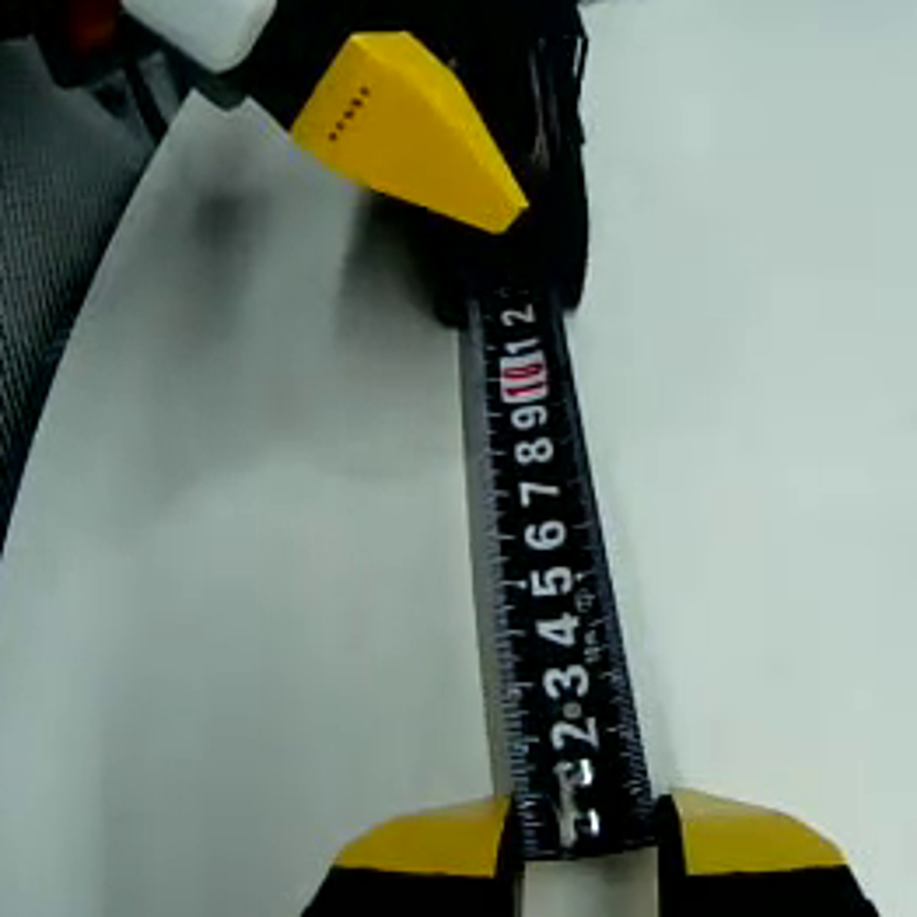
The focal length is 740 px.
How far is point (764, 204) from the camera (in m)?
0.216
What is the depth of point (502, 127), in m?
0.156
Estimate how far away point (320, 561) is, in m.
0.159
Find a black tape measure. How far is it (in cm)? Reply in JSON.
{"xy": [558, 684], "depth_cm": 12.3}
